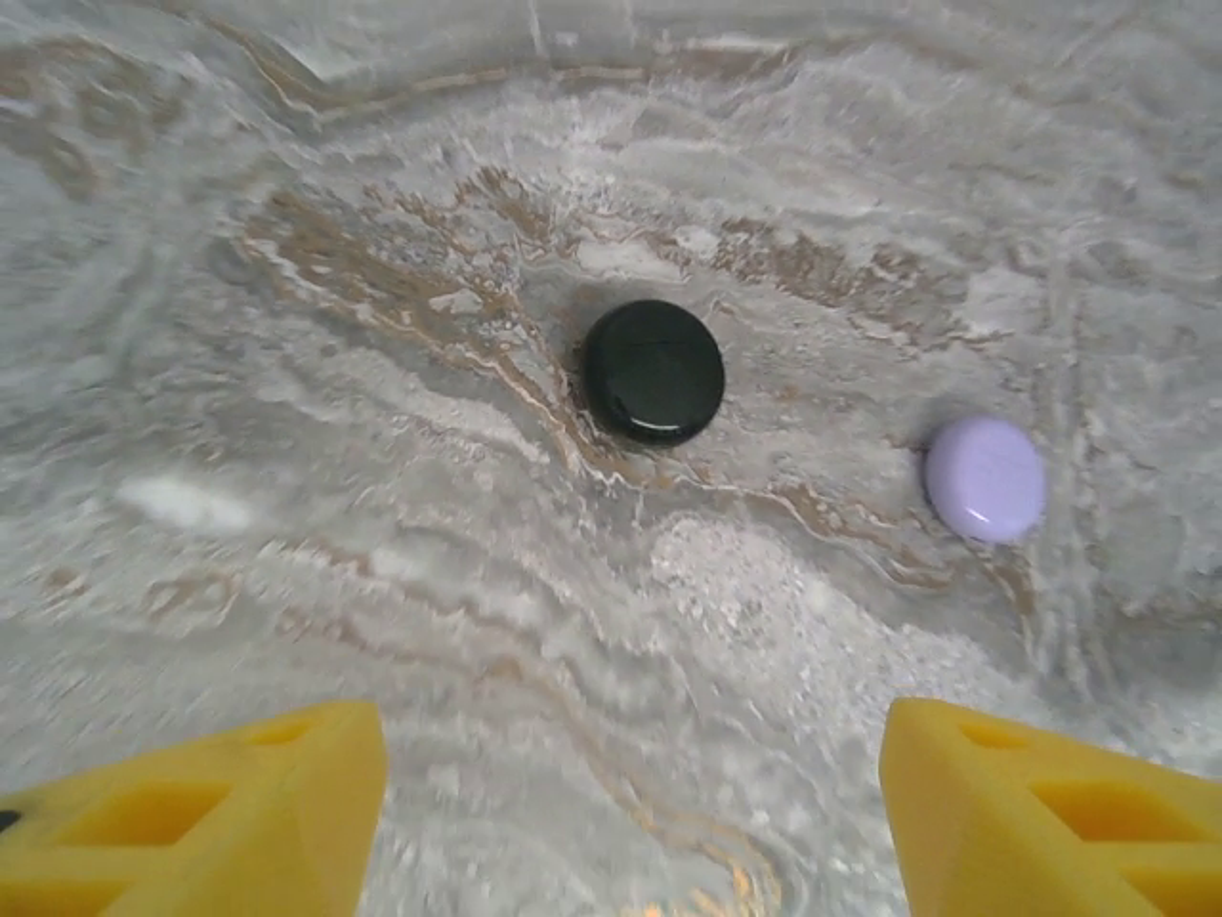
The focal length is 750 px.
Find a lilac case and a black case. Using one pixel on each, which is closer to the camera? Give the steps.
Lilac case: at (986, 476), depth ≈ 27.9 cm
Black case: at (652, 371), depth ≈ 23.9 cm
Compare the depths: 23.9 < 27.9
Answer: black case
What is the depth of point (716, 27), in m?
0.30
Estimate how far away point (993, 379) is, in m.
0.32
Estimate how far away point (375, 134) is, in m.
0.24
